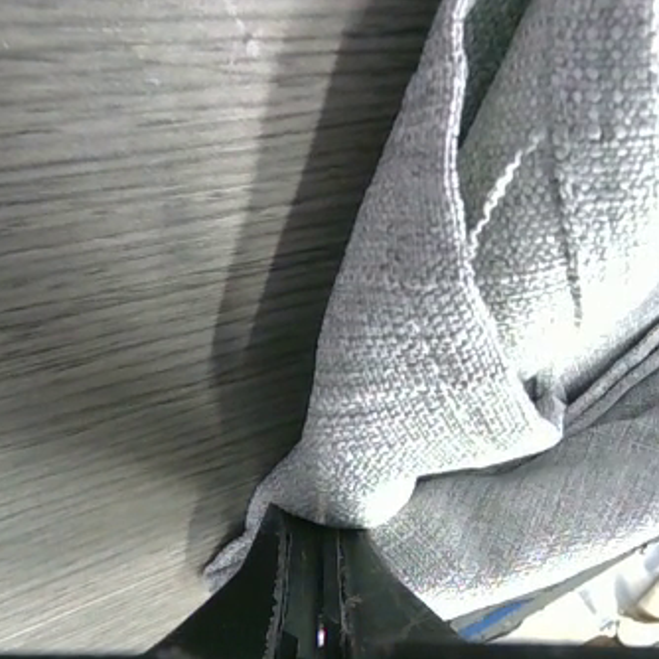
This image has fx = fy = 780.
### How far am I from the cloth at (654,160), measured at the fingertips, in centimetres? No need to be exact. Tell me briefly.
The straight-line distance between the gripper tips and the cloth at (654,160) is 9 cm.

